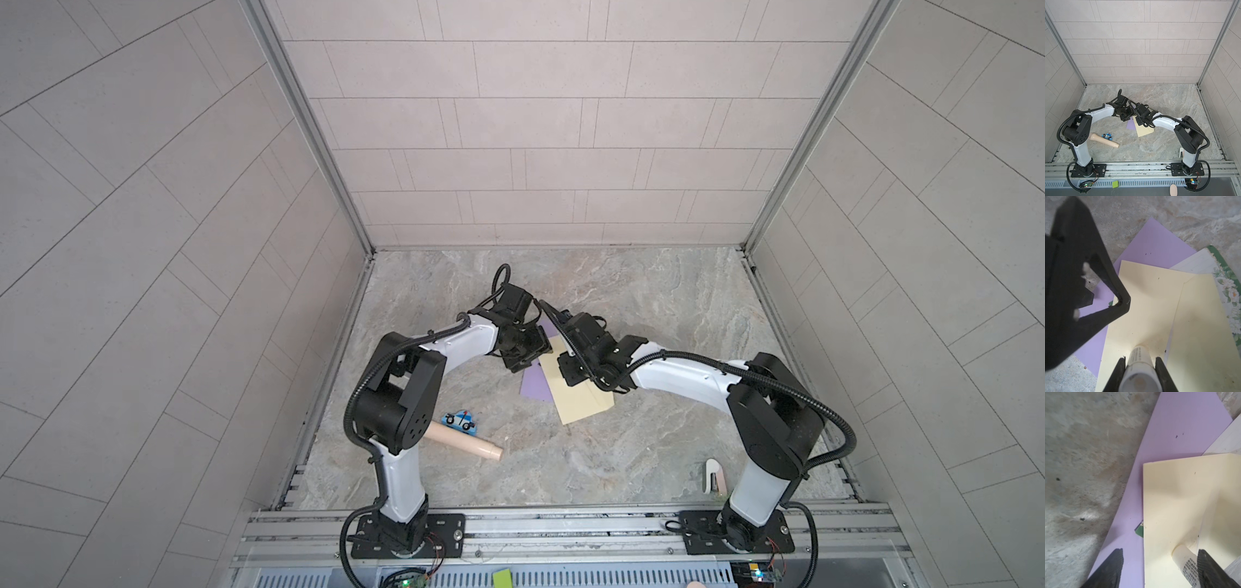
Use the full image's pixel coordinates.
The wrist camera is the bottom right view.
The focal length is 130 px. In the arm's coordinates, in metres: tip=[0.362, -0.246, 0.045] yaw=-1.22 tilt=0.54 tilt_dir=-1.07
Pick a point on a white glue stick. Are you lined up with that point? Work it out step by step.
White glue stick: pixel (1183, 555)
Spot straight below the gripper: (1142, 528)
Offset right in the picture ≈ 0.044 m
Offset up in the picture ≈ -0.048 m
Picture right, in the arm's axes = (cos(yaw), sin(yaw)) = (cos(-1.22), sin(-1.22)) = (0.344, -0.939)
Picture up, in the arm's axes = (-sin(yaw), cos(yaw)) = (0.939, 0.344)
Move = offset right · picture right + offset up · picture up = 0.044 · (0.344, -0.939) + (-0.048) · (0.939, 0.344) = (-0.030, -0.058) m
Goal = tip + move = (0.362, -0.246) + (-0.030, -0.058) = (0.332, -0.304) m
Length of the move = √((-0.030)² + (-0.058)²) = 0.065 m
Lined up (within 0.02 m)? 0.065 ≥ 0.02, so no
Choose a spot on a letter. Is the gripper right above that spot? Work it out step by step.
Letter: pixel (1232, 441)
Spot straight below the gripper: (1142, 528)
Offset right in the picture ≈ 0.116 m
Offset up in the picture ≈ 0.069 m
Picture right, in the arm's axes = (cos(yaw), sin(yaw)) = (cos(-1.22), sin(-1.22)) = (0.344, -0.939)
Picture up, in the arm's axes = (-sin(yaw), cos(yaw)) = (0.939, 0.344)
Move = offset right · picture right + offset up · picture up = 0.116 · (0.344, -0.939) + 0.069 · (0.939, 0.344) = (0.105, -0.085) m
Goal = tip + move = (0.362, -0.246) + (0.105, -0.085) = (0.467, -0.331) m
Length of the move = √(0.105² + (-0.085)²) = 0.135 m
Lined up (within 0.02 m)? 0.135 ≥ 0.02, so no
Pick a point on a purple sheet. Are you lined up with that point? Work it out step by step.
Purple sheet: pixel (1181, 421)
Spot straight below the gripper: (1142, 528)
Offset right in the picture ≈ 0.041 m
Offset up in the picture ≈ 0.087 m
Picture right, in the arm's axes = (cos(yaw), sin(yaw)) = (cos(-1.22), sin(-1.22)) = (0.344, -0.939)
Picture up, in the arm's axes = (-sin(yaw), cos(yaw)) = (0.939, 0.344)
Move = offset right · picture right + offset up · picture up = 0.041 · (0.344, -0.939) + 0.087 · (0.939, 0.344) = (0.096, -0.009) m
Goal = tip + move = (0.362, -0.246) + (0.096, -0.009) = (0.458, -0.255) m
Length of the move = √(0.096² + (-0.009)²) = 0.096 m
Lined up (within 0.02 m)? 0.096 ≥ 0.02, so no
